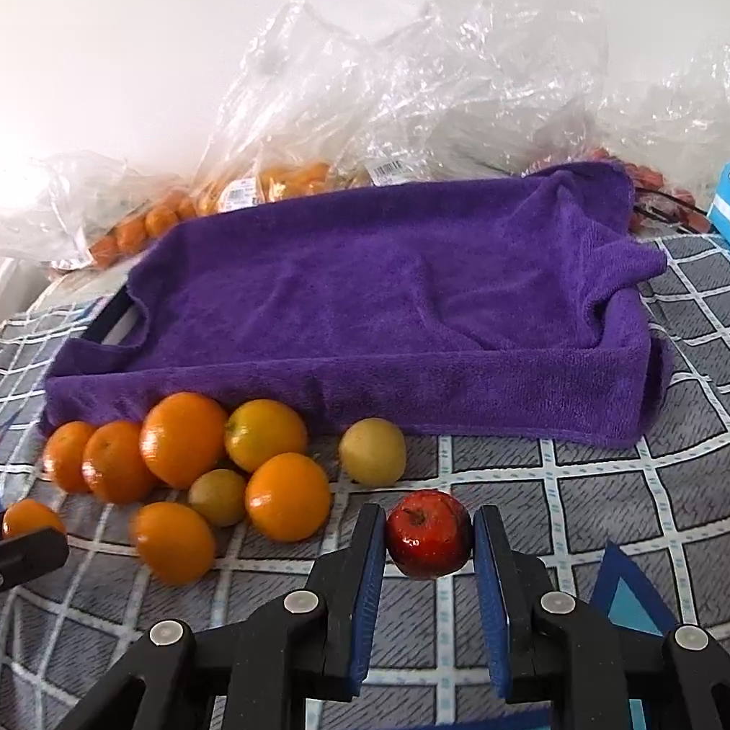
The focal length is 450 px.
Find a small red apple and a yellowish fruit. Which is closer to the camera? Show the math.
Small red apple: at (430, 534), depth ≈ 10.5 cm
Yellowish fruit: at (370, 450), depth ≈ 16.5 cm
Compare the depths: 10.5 < 16.5
Closer: small red apple
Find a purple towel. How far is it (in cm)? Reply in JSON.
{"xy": [447, 306], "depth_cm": 24.3}
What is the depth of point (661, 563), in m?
0.135
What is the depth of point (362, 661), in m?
0.068
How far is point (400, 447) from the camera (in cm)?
17.0
